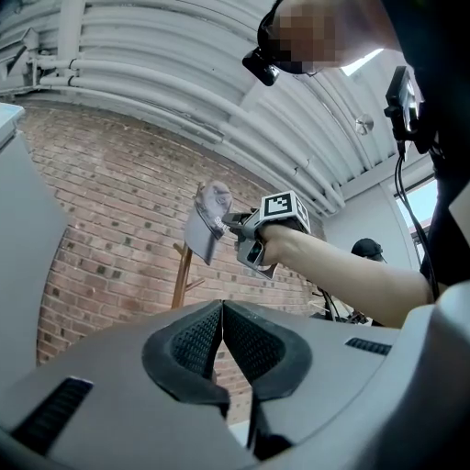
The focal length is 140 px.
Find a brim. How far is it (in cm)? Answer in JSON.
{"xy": [199, 239], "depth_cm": 33.3}
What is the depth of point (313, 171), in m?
1.215
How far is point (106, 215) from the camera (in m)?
0.607
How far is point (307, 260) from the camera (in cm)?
19.0
